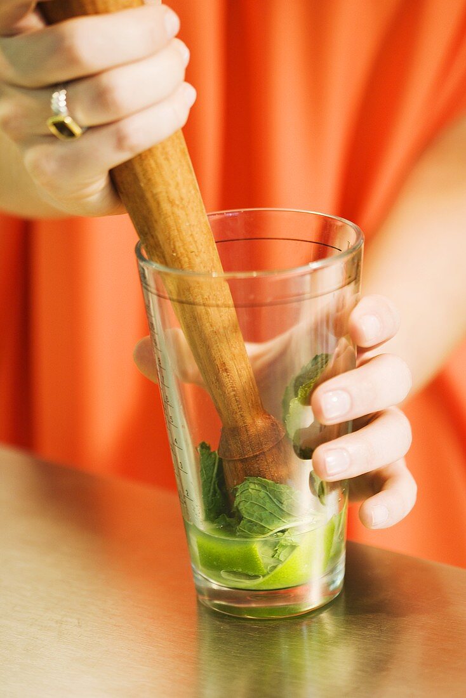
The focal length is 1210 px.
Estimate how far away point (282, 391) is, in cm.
48.1
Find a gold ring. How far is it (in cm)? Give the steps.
Position in the image: (62, 117)
Opposite edges: (55, 88), (69, 139)
Size in pixels = sqrt((69 - 55)**2 + (139 - 88)**2) = 53 px
Real size ~ 1.9 cm
Distance = focal length * real size / size in pixels = 1210 * 1.9 / 53 = 43.4 cm
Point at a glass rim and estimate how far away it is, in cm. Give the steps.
Position in the image: (261, 273)
Opposite edges: (141, 263), (363, 238)
Size in pixels = sqrt((363 - 141)**2 + (263 - 238)**2) = 223 px
Real size ~ 8.6 cm
Distance = focal length * real size / size in pixels = 1210 * 8.6 / 223 = 46.7 cm
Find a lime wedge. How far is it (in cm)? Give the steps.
Position in the image: (303, 560)
Opposite edges: (254, 588), (334, 530)
Size in pixels = sqrt((334 - 254)**2 + (588 - 530)**2) = 99 px
Real size ~ 4.1 cm
Distance = focal length * real size / size in pixels = 1210 * 4.1 / 99 = 50.1 cm
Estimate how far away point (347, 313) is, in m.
0.490
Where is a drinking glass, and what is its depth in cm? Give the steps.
Position in the image: (287, 368)
Opposite edges: (256, 616), (268, 209)
Size in pixels = sqrt((268 - 256)**2 + (616 - 209)**2) = 407 px
Real size ~ 16.7 cm
Distance = focal length * real size / size in pixels = 1210 * 16.7 / 407 = 49.6 cm
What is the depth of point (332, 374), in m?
0.493
